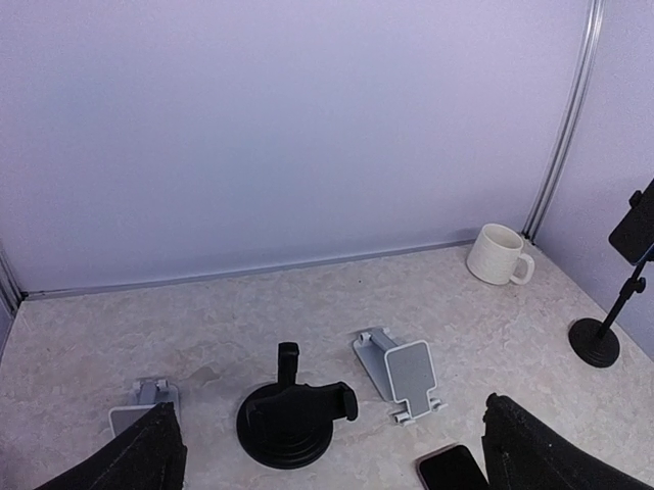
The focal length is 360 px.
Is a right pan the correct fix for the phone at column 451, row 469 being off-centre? Yes
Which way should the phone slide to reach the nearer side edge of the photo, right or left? Right
